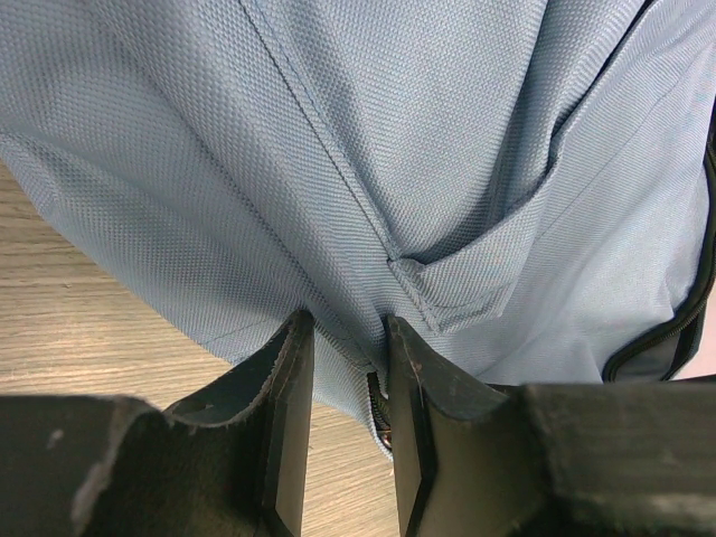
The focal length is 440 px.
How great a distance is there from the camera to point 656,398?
3.5cm

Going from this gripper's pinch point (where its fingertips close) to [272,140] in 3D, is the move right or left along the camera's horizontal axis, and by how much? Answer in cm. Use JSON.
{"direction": "left", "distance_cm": 1.9}

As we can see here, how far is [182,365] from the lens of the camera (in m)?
0.190

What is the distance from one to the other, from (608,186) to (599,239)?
30 millimetres

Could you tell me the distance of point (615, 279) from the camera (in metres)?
0.236

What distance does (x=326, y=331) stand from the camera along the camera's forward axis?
15.2 cm

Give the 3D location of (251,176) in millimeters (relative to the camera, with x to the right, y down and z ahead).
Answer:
(-29, -26, 118)

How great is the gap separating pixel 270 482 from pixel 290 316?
0.074 metres

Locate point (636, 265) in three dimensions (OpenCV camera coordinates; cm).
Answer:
(15.1, -0.3, 23.8)

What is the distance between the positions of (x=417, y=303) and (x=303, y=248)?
4.9 centimetres

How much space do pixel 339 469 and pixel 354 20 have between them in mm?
239

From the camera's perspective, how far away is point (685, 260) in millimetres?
274

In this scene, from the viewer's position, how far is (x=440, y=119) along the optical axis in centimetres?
14.4

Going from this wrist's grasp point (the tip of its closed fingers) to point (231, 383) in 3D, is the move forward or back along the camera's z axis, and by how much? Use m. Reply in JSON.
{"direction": "back", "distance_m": 0.062}

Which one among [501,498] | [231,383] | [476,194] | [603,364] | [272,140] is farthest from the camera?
[603,364]

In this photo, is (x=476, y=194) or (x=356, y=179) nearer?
(x=356, y=179)

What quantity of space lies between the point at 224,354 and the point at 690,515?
0.492ft

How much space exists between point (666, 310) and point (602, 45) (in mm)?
201

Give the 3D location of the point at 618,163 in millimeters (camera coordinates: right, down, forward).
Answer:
(114, -47, 192)

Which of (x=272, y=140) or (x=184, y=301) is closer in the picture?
(x=272, y=140)

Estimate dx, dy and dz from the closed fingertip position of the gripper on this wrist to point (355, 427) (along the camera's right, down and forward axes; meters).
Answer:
(0.001, 0.076, 0.113)

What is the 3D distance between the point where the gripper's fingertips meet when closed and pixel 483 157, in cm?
7.7

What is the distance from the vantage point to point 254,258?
136 millimetres

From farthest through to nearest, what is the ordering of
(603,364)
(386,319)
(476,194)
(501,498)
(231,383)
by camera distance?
1. (603,364)
2. (476,194)
3. (386,319)
4. (231,383)
5. (501,498)

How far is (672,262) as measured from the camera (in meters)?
0.266

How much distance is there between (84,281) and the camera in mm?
159
